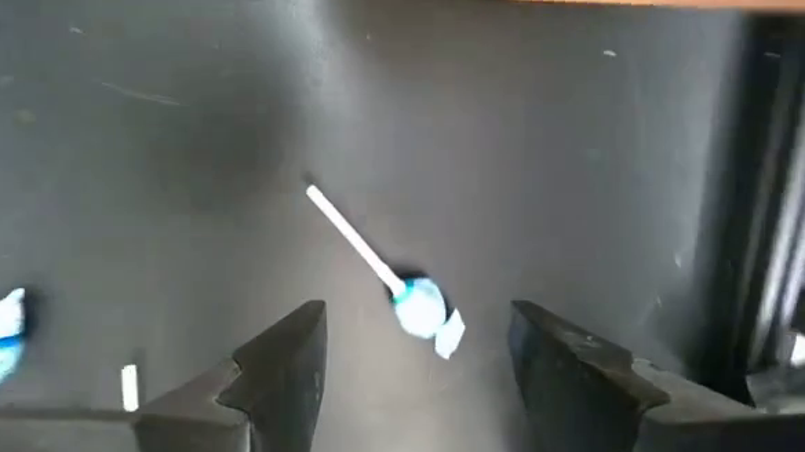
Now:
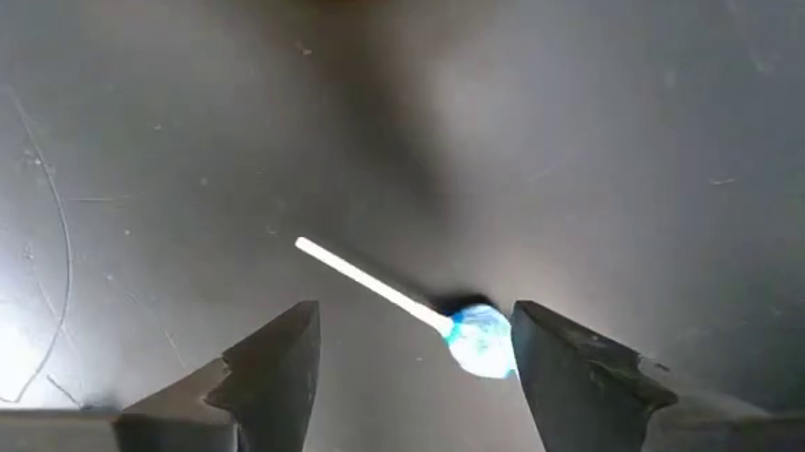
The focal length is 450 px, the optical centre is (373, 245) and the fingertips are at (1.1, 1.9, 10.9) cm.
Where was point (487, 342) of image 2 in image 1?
[426, 308]
